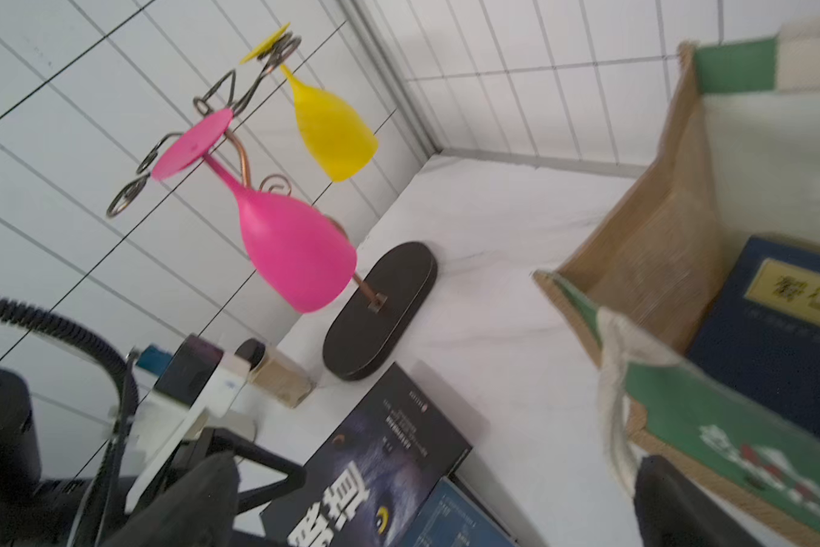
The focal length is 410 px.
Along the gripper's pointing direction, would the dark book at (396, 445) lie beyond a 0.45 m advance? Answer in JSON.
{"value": false}

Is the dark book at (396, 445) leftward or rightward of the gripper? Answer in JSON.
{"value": "left"}

